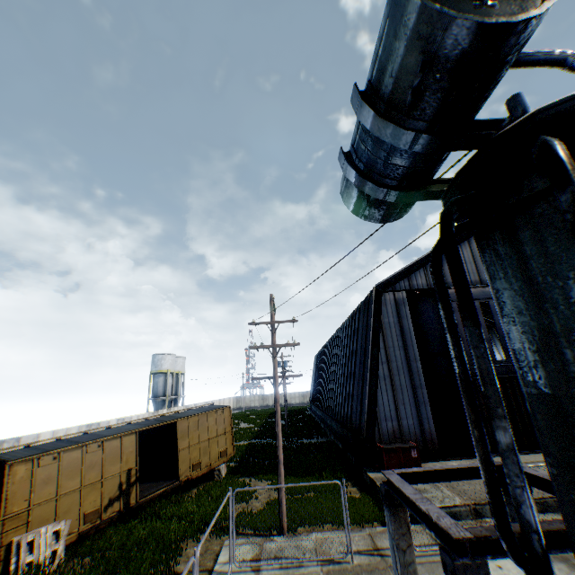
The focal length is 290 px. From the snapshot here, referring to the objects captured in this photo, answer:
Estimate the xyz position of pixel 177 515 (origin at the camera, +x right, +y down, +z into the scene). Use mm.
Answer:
(-4767, 9865, 12453)

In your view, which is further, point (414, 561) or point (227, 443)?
point (227, 443)

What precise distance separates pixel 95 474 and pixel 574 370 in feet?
54.0

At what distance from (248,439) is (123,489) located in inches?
810

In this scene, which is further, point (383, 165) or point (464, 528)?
point (464, 528)

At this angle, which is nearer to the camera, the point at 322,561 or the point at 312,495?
the point at 322,561

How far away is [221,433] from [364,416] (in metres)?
9.71

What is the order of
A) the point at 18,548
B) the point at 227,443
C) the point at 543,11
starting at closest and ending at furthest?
the point at 543,11
the point at 18,548
the point at 227,443

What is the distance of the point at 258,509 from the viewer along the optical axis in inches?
512

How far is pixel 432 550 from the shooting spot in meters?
9.12

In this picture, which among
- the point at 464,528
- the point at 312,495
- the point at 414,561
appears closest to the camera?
the point at 464,528

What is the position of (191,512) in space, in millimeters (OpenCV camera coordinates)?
(-4215, 9914, 12664)

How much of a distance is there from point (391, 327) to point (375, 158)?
18.8m

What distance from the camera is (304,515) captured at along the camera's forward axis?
40.5ft

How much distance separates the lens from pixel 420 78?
5.39ft

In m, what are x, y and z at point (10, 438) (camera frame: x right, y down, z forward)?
(-15.18, 8.29, 15.75)

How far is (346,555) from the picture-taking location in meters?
8.86

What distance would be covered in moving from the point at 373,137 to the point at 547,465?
244cm

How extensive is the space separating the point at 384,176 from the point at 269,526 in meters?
14.0

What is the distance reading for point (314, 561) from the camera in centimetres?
902

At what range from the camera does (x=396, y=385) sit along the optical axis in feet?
60.3

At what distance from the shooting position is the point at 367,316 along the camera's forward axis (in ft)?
68.7

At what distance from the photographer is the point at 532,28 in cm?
143
